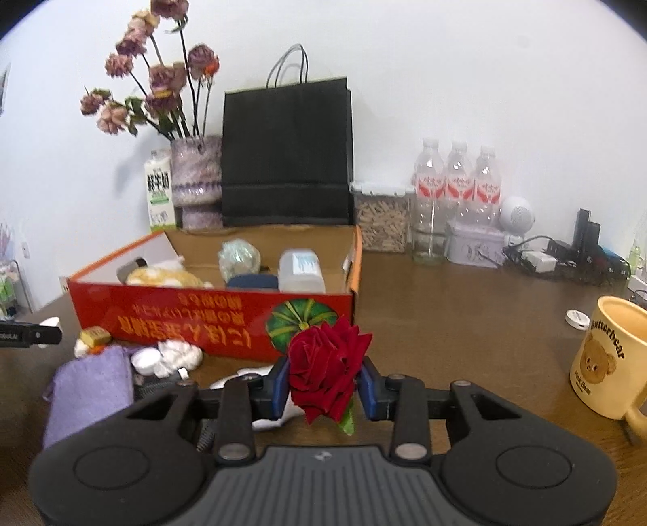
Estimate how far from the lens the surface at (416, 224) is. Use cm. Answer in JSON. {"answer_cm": 51.9}
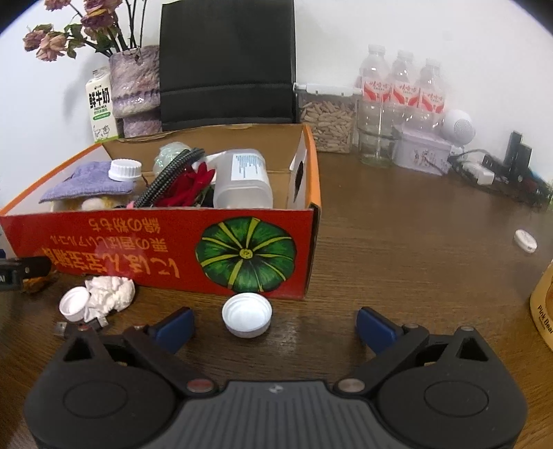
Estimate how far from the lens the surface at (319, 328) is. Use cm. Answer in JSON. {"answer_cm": 15.6}
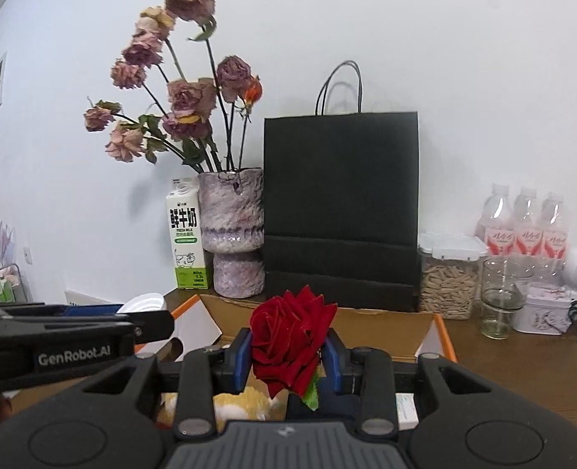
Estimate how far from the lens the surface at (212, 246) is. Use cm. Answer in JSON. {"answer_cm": 56.3}
